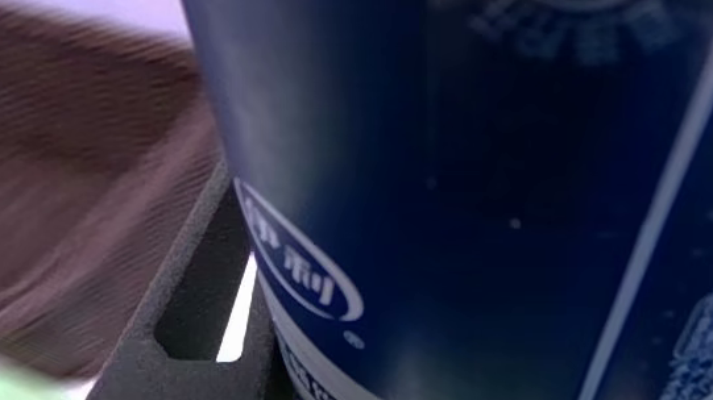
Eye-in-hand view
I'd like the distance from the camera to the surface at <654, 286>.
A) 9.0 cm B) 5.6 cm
B
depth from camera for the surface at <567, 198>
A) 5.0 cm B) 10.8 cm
A
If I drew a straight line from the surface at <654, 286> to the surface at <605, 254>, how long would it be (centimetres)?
0.5 cm
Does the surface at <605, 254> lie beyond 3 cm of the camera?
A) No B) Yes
B
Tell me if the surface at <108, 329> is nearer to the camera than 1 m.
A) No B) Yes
B
